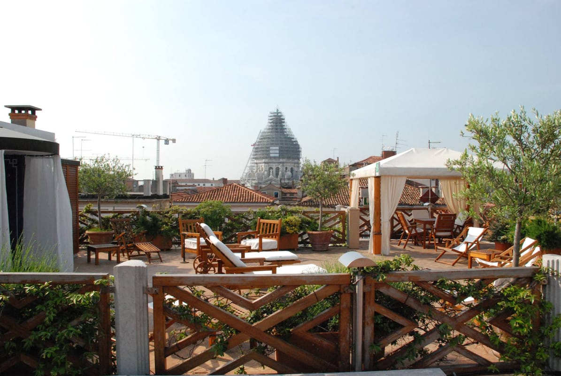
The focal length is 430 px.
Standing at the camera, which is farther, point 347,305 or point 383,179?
point 383,179

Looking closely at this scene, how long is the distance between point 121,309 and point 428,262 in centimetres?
658

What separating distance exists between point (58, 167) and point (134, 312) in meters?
4.42

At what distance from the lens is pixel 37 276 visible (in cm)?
298

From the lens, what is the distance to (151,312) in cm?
446

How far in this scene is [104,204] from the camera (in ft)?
76.9

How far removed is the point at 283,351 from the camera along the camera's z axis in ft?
10.2

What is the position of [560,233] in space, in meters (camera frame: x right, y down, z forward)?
(4.45, 0.72, 6.89)

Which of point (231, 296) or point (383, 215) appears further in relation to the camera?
point (383, 215)

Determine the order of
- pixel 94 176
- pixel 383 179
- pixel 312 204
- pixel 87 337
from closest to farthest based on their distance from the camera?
pixel 87 337 → pixel 383 179 → pixel 94 176 → pixel 312 204

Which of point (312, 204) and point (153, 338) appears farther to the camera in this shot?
point (312, 204)

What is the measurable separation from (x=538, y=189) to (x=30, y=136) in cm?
660

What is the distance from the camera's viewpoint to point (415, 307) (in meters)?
3.17

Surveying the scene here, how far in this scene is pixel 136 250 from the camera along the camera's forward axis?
9.50m

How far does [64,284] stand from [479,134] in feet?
13.5

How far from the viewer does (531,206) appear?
4.27 meters

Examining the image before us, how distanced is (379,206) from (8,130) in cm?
699

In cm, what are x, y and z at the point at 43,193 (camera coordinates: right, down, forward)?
(-364, 8, 665)

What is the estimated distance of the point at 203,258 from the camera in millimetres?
6383

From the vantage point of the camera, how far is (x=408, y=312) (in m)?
3.26

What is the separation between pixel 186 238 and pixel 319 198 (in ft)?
10.8

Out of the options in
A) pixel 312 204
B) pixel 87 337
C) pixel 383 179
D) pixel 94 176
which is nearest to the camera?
pixel 87 337

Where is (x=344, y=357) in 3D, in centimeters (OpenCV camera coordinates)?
(46, 123, 313)
